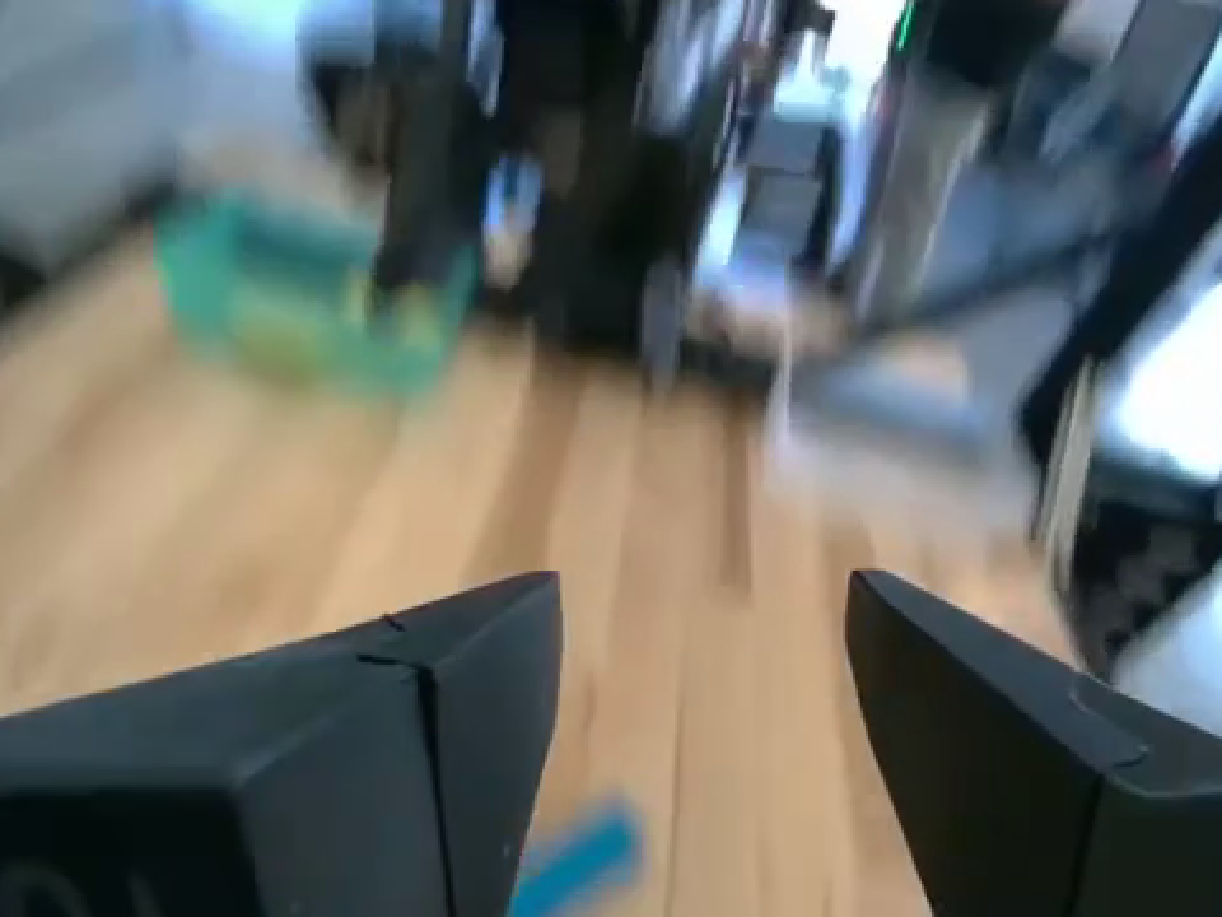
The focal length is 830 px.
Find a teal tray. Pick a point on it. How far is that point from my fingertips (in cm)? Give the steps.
Where the fingertips would meet: at (705, 611), depth: about 11.0 cm
Teal tray: at (255, 294), depth: about 52.9 cm
Forward = object depth - fingertip depth = 52.9 - 11.0 = 41.9 cm
Right of the fingertips: about -25.1 cm
Down from the fingertips: about -13.1 cm
Straight-line distance = sqrt(forward^2 + right^2 + down^2) = sqrt(41.9^2 + (-25.1)^2 + (-13.1)^2) = 50.6 cm
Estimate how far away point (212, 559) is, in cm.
42.8
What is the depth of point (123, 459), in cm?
46.1
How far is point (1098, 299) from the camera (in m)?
0.611
